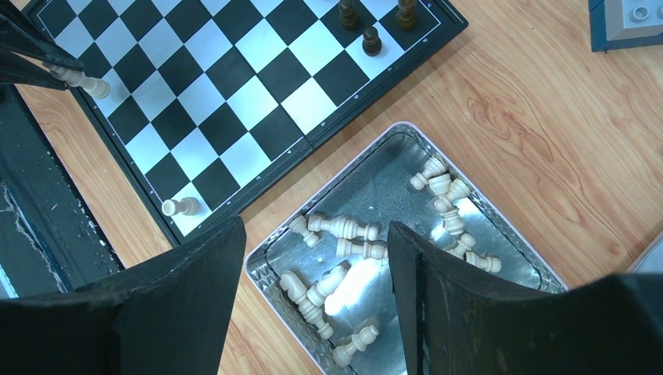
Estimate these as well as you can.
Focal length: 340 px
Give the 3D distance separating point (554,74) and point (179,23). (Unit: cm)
About 33.1 cm
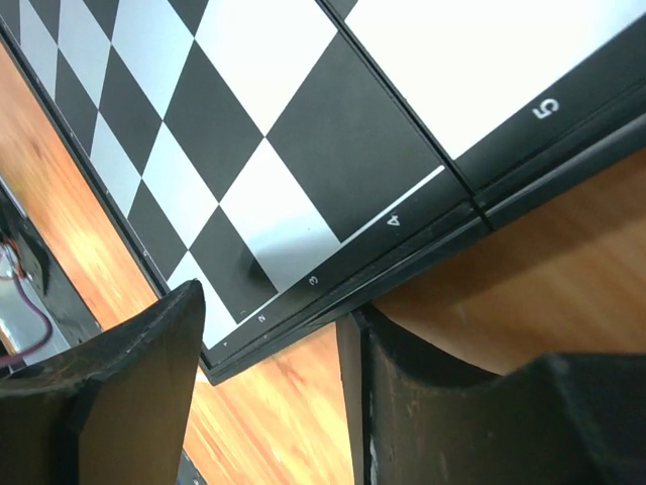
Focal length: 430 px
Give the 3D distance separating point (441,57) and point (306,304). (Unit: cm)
About 8.2 cm
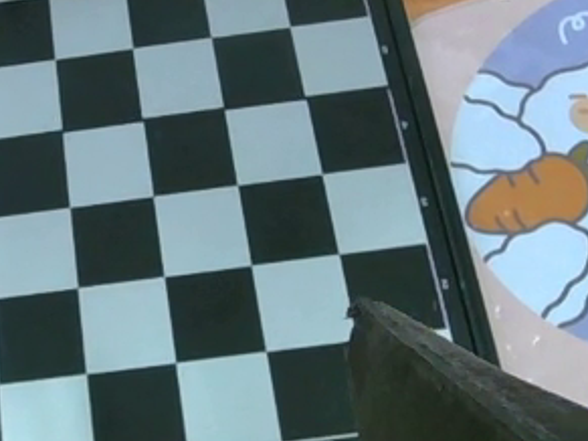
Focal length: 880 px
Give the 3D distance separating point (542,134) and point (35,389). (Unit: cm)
About 23.3 cm
